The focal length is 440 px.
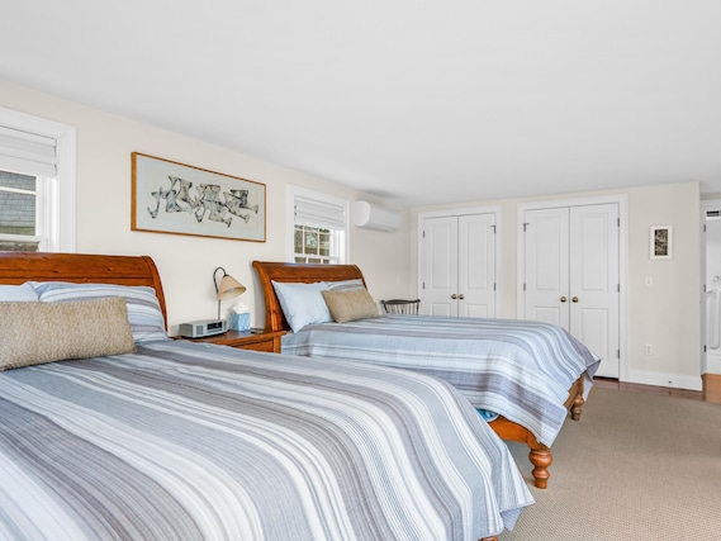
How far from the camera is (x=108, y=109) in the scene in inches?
110

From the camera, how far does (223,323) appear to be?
10.6ft

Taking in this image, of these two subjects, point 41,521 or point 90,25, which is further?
point 90,25

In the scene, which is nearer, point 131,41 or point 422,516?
point 422,516

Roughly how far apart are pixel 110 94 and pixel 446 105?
6.52 ft

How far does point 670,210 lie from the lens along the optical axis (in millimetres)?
4712

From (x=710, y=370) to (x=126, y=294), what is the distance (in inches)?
264

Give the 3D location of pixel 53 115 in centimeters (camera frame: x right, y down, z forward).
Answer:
(-181, -91, 259)

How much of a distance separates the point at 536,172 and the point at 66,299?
396cm

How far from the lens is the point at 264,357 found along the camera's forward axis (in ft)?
6.59

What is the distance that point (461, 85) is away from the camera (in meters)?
2.38

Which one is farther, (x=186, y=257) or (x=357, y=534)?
(x=186, y=257)

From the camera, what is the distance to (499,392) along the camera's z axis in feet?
8.31

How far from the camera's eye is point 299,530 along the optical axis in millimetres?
900

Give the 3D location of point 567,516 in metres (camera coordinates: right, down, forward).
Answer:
(1.03, 1.22, 2.16)

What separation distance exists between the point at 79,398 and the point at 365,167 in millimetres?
3227

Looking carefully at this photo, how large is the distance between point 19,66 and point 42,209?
2.61 ft

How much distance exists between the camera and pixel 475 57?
2071 mm

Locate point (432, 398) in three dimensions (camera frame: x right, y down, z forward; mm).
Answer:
(258, 457, 1552)

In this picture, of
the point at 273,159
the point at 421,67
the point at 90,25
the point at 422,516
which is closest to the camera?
the point at 422,516

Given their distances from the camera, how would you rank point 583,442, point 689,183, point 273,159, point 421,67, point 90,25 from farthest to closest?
point 689,183 → point 273,159 → point 583,442 → point 421,67 → point 90,25

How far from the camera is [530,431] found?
8.06 ft

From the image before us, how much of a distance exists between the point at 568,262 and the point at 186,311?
14.2ft
